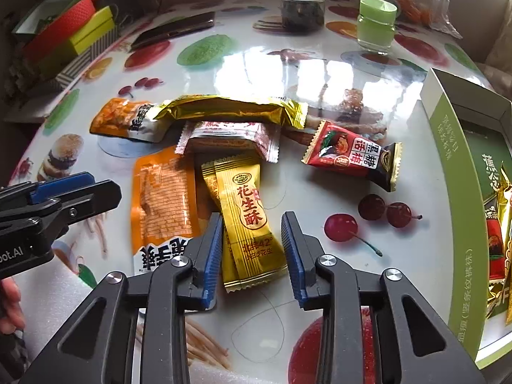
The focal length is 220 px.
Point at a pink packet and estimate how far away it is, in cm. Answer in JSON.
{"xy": [204, 136], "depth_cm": 15.1}
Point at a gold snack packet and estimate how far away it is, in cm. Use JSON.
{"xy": [252, 245], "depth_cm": 10.7}
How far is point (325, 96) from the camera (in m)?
0.186
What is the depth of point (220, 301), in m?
0.106
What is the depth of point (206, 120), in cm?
16.4
